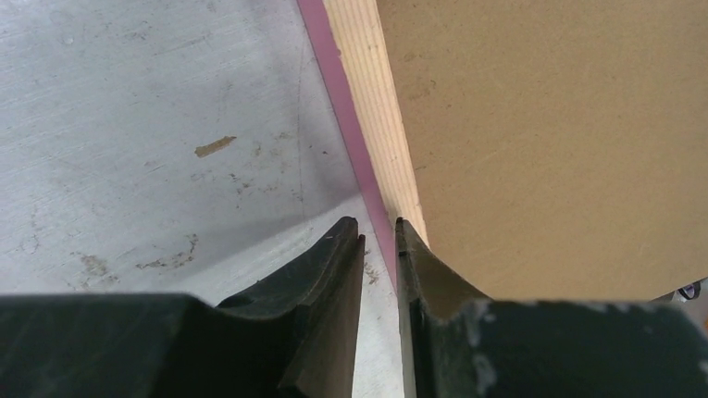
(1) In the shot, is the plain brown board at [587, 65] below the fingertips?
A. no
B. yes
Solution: A
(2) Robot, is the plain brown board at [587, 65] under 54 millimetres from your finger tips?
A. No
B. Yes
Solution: A
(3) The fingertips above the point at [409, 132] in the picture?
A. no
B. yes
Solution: A
